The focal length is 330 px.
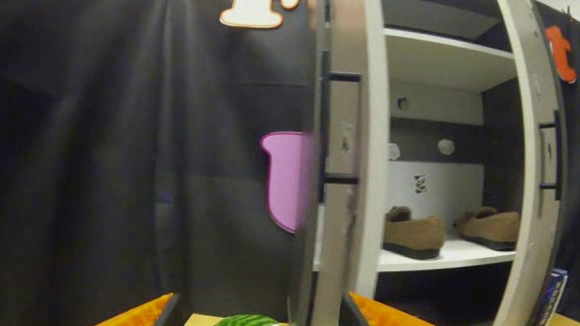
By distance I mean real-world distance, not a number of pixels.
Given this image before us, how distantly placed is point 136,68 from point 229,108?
26.6 cm

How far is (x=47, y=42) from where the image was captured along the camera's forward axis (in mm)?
345

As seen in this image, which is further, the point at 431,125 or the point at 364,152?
the point at 431,125

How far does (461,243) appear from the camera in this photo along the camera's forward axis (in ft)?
2.033

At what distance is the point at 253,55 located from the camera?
31.28 inches

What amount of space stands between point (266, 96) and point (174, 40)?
1.029 ft

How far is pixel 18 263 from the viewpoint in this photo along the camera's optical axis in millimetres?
318

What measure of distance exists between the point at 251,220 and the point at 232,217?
50 mm

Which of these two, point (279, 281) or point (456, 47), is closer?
point (456, 47)

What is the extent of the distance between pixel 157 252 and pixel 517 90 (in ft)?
3.252

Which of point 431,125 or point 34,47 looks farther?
point 431,125

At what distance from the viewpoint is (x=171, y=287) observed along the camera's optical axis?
74.5 cm

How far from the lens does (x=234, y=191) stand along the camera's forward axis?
807 mm

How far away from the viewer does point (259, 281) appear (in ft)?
2.686

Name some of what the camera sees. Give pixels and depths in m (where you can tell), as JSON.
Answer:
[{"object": "black bar handle", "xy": [346, 154]}, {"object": "white shoe cabinet", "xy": [441, 64], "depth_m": 0.621}]

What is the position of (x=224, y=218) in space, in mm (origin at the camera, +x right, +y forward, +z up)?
(-169, 808, -167)

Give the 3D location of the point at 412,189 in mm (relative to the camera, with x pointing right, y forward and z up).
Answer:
(304, 749, -76)

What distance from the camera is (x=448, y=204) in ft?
2.464
